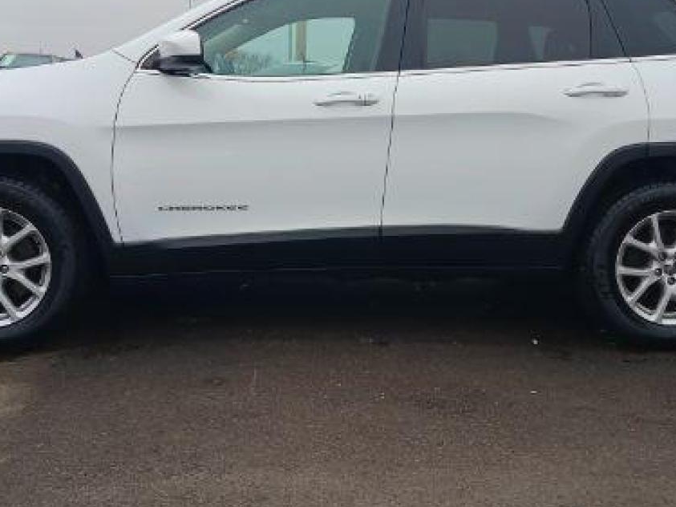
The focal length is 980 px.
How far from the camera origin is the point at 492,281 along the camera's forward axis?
20.7ft

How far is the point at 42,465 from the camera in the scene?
3.56 meters

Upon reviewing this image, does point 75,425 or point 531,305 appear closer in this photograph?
point 75,425

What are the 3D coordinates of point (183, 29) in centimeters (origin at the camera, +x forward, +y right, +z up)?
(459, -73, 106)

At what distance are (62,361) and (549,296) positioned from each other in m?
2.89

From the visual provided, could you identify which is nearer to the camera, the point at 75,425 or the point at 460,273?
the point at 75,425

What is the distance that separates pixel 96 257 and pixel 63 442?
4.06 feet

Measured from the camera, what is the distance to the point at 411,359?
469 centimetres

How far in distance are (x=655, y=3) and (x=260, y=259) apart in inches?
91.8

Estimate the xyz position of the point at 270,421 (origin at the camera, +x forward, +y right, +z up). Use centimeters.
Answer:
(394, -27, -66)

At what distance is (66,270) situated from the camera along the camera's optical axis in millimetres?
4630

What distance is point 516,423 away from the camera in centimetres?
396

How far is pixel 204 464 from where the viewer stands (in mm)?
3568

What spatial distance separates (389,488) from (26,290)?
221 cm

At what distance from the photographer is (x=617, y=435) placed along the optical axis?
3.86 metres

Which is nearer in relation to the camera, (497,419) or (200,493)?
(200,493)

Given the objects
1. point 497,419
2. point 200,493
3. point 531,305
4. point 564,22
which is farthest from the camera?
point 531,305

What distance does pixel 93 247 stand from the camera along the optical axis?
15.5 ft

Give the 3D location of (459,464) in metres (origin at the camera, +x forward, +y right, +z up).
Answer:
(3.58, 0.44, -0.75)

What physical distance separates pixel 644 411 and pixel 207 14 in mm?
2659

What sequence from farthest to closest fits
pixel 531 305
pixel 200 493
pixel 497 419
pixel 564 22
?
pixel 531 305 → pixel 564 22 → pixel 497 419 → pixel 200 493

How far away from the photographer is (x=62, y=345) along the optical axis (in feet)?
16.1

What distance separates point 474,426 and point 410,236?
1.07m
